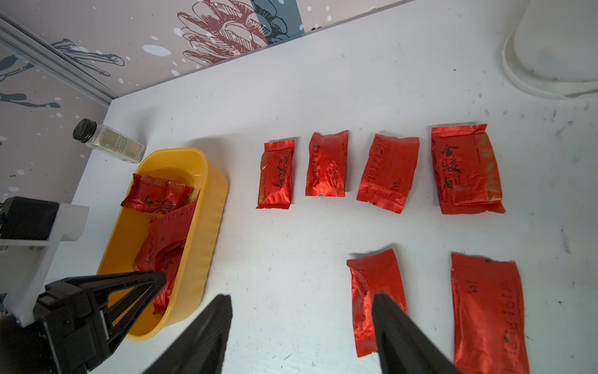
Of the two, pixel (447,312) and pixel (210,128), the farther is pixel (210,128).
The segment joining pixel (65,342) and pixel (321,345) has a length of 22.7 centimetres.
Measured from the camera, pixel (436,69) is 30.0 centimetres away.
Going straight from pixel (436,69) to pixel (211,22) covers 45.0 centimetres.
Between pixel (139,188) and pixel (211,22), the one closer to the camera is pixel (139,188).
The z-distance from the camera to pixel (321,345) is 24.2 centimetres.
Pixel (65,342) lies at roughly 15.6 centimetres from the camera.
